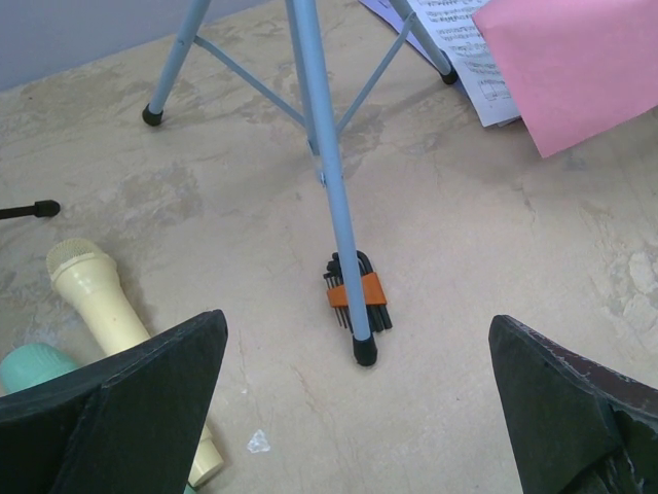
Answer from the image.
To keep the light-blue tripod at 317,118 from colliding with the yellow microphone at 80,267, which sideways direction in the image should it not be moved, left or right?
Left.

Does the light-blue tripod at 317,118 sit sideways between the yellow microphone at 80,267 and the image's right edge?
Yes.

